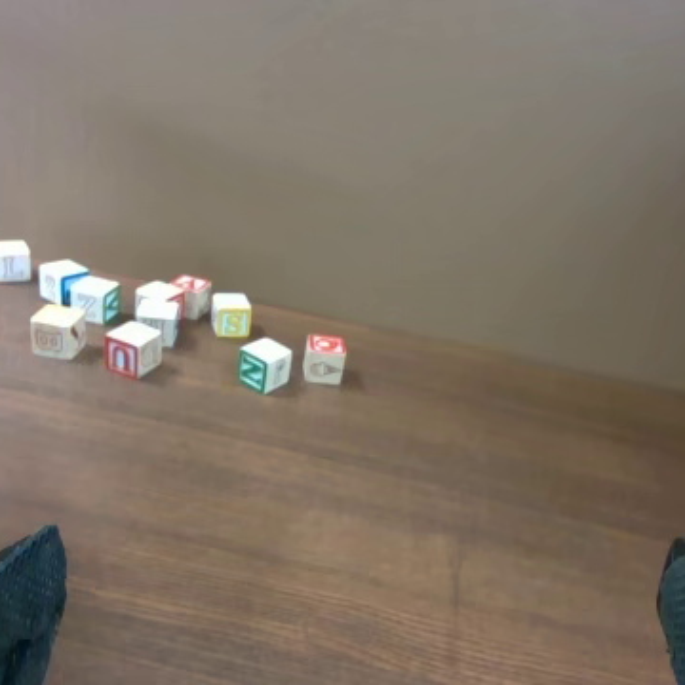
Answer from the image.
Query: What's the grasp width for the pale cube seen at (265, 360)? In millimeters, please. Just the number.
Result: 38
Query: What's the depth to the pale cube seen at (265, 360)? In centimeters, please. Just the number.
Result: 46.6
